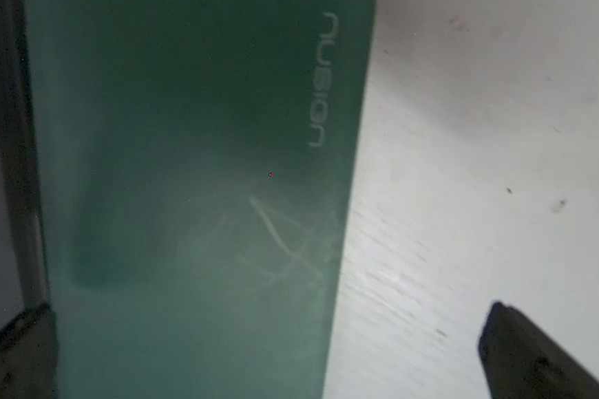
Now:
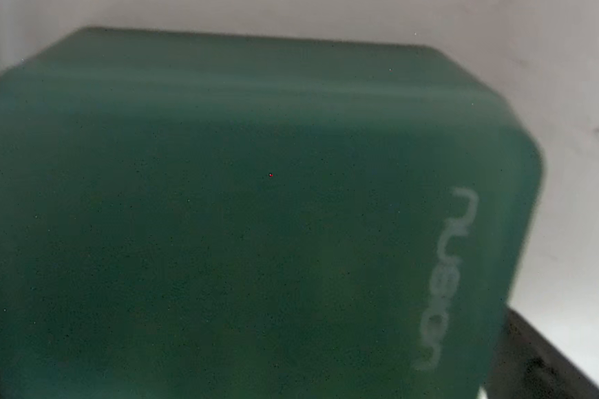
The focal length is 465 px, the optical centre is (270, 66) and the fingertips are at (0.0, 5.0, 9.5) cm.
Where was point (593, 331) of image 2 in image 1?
[465, 186]
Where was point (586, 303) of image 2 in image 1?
[460, 162]
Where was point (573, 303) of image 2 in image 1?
[450, 161]
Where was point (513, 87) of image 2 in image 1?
out of view
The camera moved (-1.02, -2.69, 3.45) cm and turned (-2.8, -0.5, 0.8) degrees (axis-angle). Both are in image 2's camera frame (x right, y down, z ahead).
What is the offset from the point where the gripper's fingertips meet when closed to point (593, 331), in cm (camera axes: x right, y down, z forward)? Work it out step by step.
In image 1: (465, 186)
Lens distortion: small
With the camera's turn undone = (465, 186) rotated by (2.8, 0.5, -0.8) degrees = (469, 160)
Parallax in y = 160 - 331 = -171 px
Pixels from centre = 160 - 66 = 94 px
Depth = (focal length · move down - pixels from centre · move ahead) / parallax = (465 · (-2.69) - 94 · 3.45) / (-171) = (-1250.85 - 324.3) / (-171) = -1575.15 / (-171) = 9.2 cm
Right of the camera ≈ 6.4 cm
Down from the camera ≈ 4.9 cm
From the fingertips = (right, down, depth) - fingertips = (6.4, 4.9, 9.2) - (0.0, 5.0, 9.5) = (6.4, -0.1, -0.3) cm
Is that point where the fingertips would close? no
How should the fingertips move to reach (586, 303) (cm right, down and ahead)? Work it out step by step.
In image 1: (460, 162)
Lens distortion: small
With the camera's turn undone = (460, 162) rotated by (2.8, 0.5, -0.8) degrees = (464, 136)
Parallax in y = 136 - 303 = -167 px
Pixels from centre = 136 - 66 = 70 px
Depth = (focal length · move down - pixels from centre · move ahead) / parallax = (465 · (-2.69) - 70 · 3.45) / (-167) = (-1250.85 - 241.5) / (-167) = -1492.35 / (-167) = 8.9 cm
Right of the camera ≈ 6.1 cm
Down from the camera ≈ 4.3 cm
From the fingertips = (right, down, depth) - fingertips = (6.1, 4.3, 8.9) - (0.0, 5.0, 9.5) = (6.1, -0.7, -0.6) cm
Is that point where the fingertips would close? no
